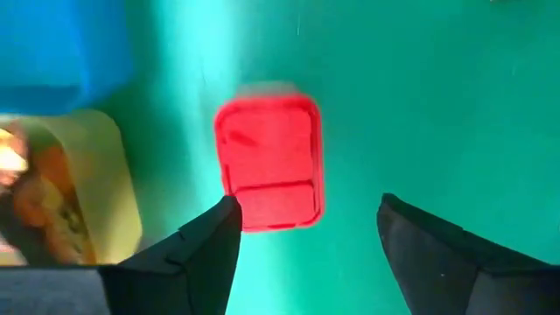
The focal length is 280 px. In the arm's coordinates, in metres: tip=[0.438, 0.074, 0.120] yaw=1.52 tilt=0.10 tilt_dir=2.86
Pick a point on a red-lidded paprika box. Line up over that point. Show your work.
Red-lidded paprika box: at (269, 166)
Spot straight below the gripper: (302, 185)
Gap right in the picture ≈ -0.015 m
Gap up in the picture ≈ 0.009 m
Picture right, in the arm's axes = (cos(yaw), sin(yaw)) = (cos(1.52), sin(1.52)) = (0.051, 0.999)
Picture up, in the arm's axes = (-sin(yaw), cos(yaw)) = (-0.999, 0.051)
Move = gap right × picture right + gap up × picture up = -0.015 × (0.051, 0.999) + 0.009 × (-0.999, 0.051) = (-0.010, -0.015) m
Goal = tip + move = (0.438, 0.074) + (-0.010, -0.015) = (0.428, 0.059) m
Length of the move = √((-0.010)² + (-0.015)²) = 0.018 m
Lined up before the move (within 0.02 m)? 0.018 < 0.02, so yes
